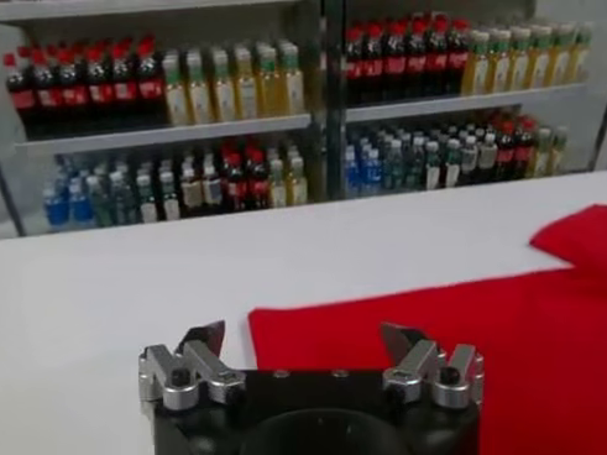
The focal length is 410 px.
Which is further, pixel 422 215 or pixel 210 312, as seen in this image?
pixel 422 215

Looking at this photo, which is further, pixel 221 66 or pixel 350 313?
pixel 221 66

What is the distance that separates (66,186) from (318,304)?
118.5cm

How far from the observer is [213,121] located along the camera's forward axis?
4.080 ft

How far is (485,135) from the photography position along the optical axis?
152.0cm

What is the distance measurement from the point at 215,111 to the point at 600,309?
1.105 m

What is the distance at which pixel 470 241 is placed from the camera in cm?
48.1

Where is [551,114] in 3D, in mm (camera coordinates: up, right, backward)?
(436, 958, -1638)

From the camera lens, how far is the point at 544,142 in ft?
5.067

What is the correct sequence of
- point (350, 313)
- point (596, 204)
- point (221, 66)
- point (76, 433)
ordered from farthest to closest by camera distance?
point (221, 66)
point (596, 204)
point (350, 313)
point (76, 433)

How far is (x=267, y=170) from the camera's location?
53.97 inches

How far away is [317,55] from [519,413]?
1071mm

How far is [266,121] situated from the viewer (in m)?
1.252

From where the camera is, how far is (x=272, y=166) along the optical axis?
53.06 inches

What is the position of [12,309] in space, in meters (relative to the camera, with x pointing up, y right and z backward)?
(-0.083, -0.293, -0.389)

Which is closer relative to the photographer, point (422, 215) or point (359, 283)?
point (359, 283)

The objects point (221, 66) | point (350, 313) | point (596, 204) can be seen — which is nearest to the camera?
point (350, 313)

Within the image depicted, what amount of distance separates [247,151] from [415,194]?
867 millimetres

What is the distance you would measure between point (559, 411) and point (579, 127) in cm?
157.0

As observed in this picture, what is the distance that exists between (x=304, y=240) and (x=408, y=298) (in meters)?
0.146

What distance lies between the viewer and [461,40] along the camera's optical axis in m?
1.311

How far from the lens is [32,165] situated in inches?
52.56

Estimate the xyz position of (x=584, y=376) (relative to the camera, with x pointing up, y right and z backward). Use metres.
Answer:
(-0.113, 0.213, -0.320)
